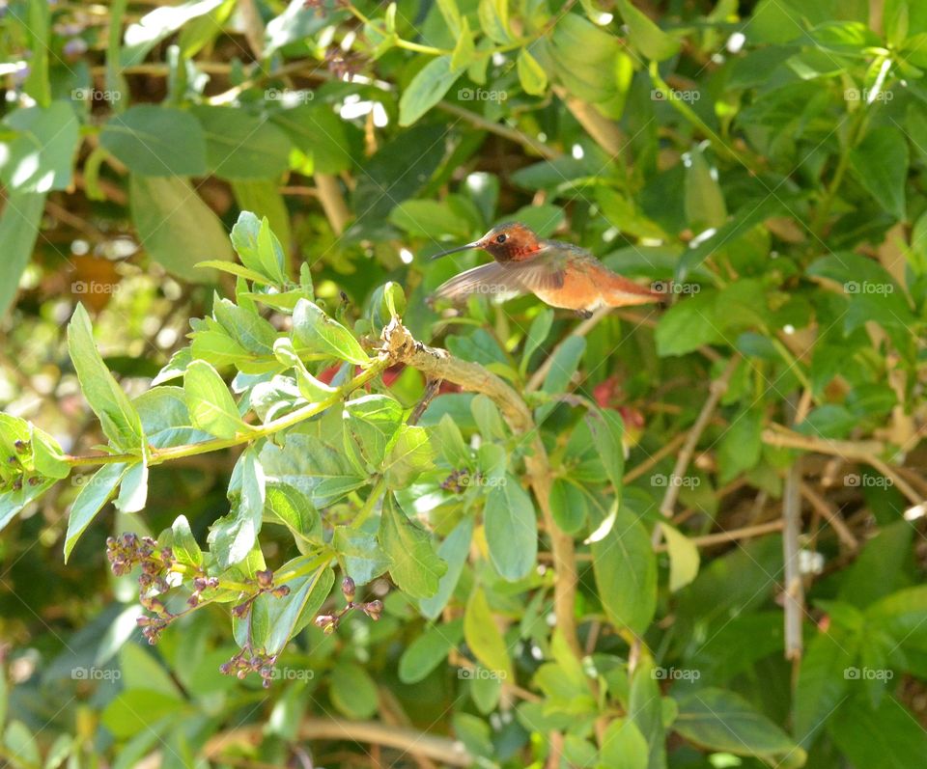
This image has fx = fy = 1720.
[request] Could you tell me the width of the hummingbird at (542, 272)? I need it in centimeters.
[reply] 2.3 cm
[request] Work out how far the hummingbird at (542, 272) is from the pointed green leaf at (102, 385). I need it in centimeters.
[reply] 20.3 cm
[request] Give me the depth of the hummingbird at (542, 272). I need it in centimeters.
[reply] 66.4 cm
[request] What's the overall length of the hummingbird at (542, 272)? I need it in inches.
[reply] 3.6 in
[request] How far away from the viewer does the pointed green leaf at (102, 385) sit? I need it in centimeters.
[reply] 52.3 cm
